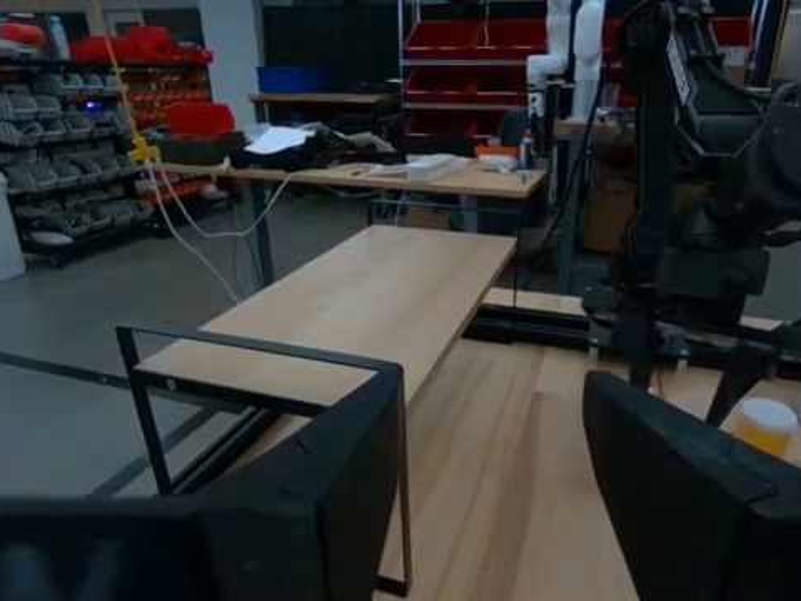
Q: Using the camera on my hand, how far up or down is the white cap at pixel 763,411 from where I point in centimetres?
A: down by 19.2
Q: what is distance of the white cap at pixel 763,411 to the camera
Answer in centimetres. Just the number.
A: 46.9
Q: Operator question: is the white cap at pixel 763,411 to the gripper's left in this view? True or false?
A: false
